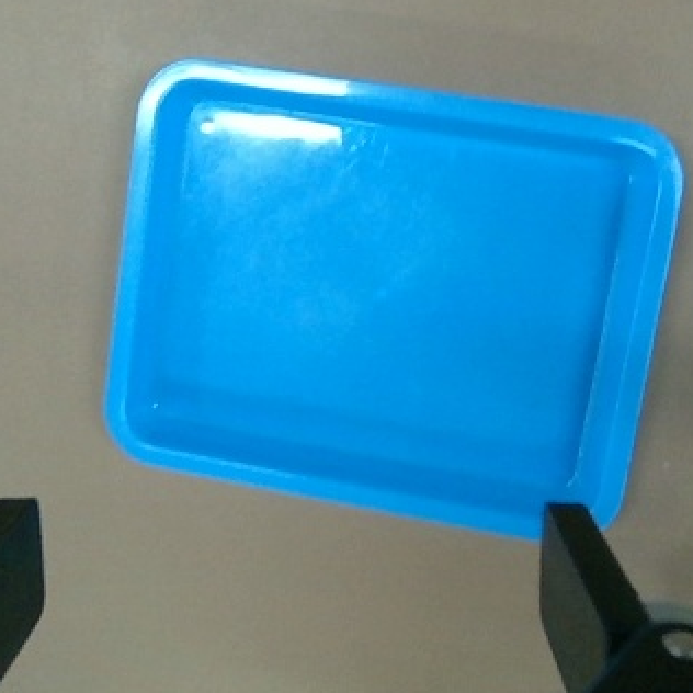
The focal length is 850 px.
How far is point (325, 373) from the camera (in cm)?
56.0
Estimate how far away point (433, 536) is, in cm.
56.3
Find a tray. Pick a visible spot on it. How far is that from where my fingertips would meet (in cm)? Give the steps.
Where the fingertips would meet: at (291, 550), depth ≈ 16.4 cm
Tray: at (141, 354), depth ≈ 55.5 cm
Ahead = object depth − fingertip depth = 55.5 − 16.4 = 39.1 cm
Right of the fingertips ≈ -12.2 cm
Down from the fingertips ≈ 2.0 cm
Distance = √(ahead² + right² + down²) = √(39.1² + (-12.2)² + 2.0²) = 41.0 cm
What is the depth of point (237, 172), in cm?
55.3
